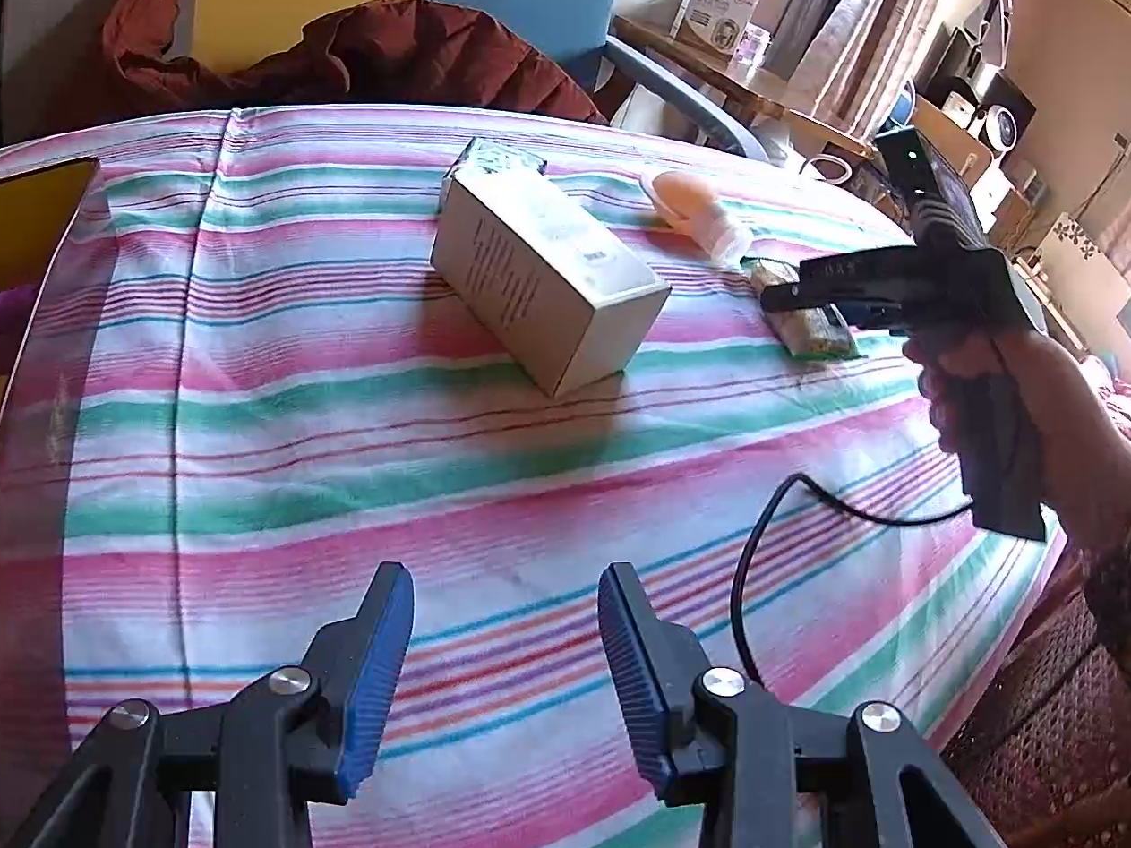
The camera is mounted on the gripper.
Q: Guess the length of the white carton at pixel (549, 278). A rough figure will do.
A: Approximately 110mm.
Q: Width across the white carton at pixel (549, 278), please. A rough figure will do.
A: I'd estimate 66mm.
